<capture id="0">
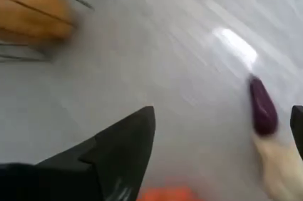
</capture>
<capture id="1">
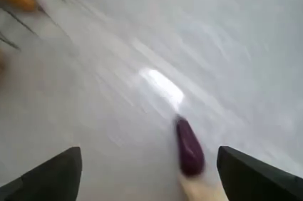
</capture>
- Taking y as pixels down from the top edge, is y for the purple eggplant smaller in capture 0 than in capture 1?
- Yes.
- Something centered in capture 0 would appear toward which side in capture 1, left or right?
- Left.
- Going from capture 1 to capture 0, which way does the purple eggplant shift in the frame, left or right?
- Right.
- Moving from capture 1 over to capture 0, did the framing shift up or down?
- Down.
